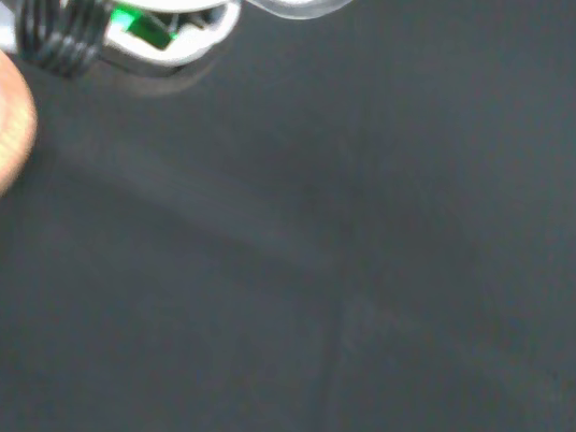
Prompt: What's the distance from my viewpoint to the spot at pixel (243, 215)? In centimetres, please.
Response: 37.9 centimetres

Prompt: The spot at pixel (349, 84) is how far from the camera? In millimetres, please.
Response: 460 millimetres

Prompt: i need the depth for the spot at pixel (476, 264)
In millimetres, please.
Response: 477 millimetres

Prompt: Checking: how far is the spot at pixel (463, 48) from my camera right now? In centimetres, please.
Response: 54.6 centimetres

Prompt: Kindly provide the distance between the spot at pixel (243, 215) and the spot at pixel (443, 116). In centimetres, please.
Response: 20.7 centimetres

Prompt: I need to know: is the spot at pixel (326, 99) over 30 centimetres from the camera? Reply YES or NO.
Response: YES

